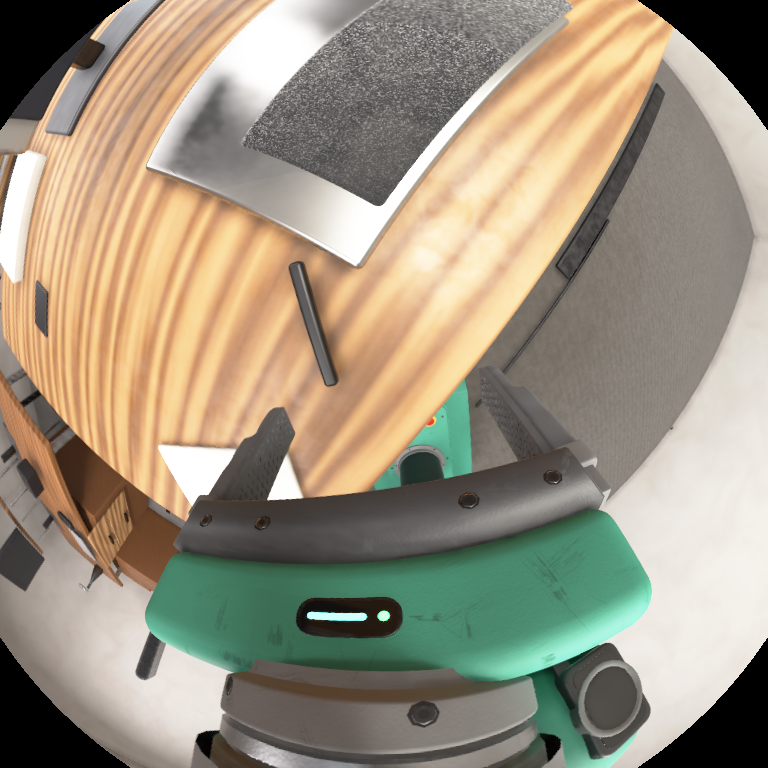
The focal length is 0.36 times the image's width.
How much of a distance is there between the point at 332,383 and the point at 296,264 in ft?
0.432

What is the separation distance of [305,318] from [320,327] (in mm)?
18

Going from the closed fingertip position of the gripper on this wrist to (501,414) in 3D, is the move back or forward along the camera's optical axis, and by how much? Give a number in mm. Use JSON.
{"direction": "back", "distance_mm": 35}

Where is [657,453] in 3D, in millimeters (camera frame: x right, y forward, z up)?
(2119, 1350, -539)

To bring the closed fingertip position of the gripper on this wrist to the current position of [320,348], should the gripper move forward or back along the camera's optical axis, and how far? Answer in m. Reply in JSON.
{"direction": "forward", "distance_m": 0.130}

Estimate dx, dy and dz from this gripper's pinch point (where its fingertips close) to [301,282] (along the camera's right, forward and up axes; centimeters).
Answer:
(-8.0, 10.0, 11.1)

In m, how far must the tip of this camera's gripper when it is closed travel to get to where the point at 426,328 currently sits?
0.161

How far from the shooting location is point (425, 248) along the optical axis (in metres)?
0.253

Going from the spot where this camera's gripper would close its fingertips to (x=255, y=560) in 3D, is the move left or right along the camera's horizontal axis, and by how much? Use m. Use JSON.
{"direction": "left", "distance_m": 0.029}

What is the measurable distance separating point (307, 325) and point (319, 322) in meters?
0.013

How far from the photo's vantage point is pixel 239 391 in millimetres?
322

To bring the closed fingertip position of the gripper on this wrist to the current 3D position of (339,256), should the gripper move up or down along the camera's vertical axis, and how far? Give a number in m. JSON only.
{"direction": "up", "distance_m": 0.127}

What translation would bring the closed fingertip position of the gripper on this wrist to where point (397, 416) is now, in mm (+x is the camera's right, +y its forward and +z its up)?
(18, 183, -29)

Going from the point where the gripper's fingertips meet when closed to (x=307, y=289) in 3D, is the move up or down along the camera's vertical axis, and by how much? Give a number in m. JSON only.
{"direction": "up", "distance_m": 0.104}

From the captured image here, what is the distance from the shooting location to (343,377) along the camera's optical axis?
314 millimetres

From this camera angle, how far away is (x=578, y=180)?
205mm

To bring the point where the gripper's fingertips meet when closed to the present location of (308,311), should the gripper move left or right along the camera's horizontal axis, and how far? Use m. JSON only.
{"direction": "left", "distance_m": 0.075}

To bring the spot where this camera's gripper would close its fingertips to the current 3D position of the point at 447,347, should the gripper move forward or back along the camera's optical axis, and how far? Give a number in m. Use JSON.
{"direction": "forward", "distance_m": 0.146}

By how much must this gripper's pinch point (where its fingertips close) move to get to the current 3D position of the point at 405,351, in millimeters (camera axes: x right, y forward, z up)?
(25, 148, 46)

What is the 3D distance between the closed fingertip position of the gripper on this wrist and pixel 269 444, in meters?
0.064
